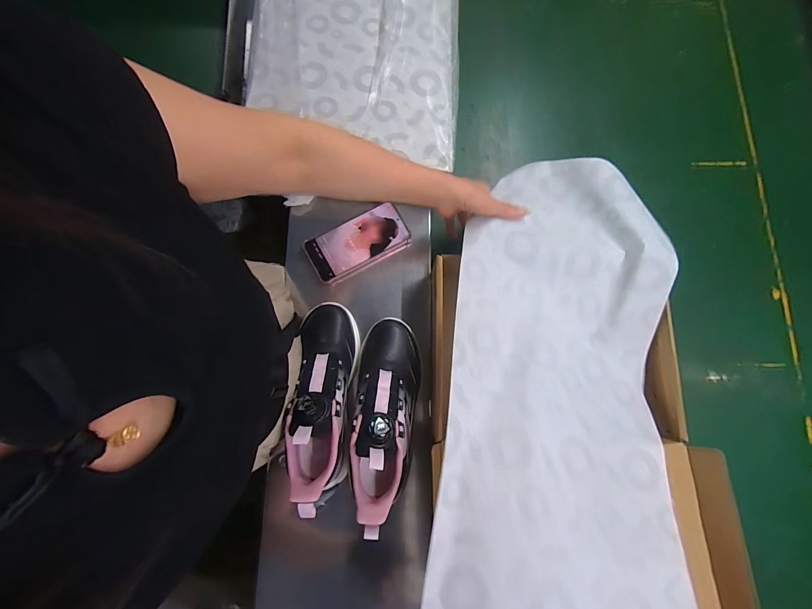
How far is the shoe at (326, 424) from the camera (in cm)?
45.3
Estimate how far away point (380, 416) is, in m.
0.406
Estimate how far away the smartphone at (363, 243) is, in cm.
55.5
